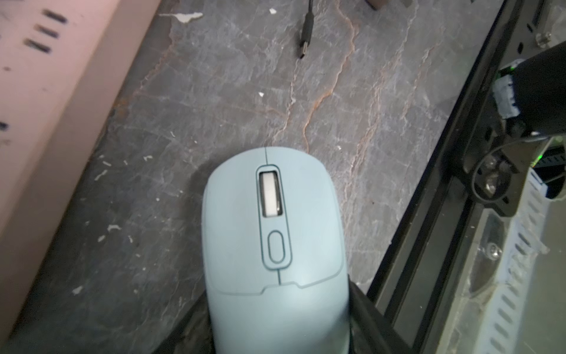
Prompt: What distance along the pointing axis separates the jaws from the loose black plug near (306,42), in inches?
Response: 3.9 inches forward.

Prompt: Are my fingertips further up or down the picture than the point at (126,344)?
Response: The fingertips are further up in the picture.

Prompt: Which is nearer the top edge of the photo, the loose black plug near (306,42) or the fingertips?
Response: The loose black plug near (306,42) is closer to the top edge than the fingertips.

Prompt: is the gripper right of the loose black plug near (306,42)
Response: no

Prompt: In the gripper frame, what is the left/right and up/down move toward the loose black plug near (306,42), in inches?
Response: It's 0.7 inches right and 4.1 inches up in the gripper's frame.

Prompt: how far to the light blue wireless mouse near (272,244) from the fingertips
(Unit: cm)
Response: About 4.0 centimeters straight-line.

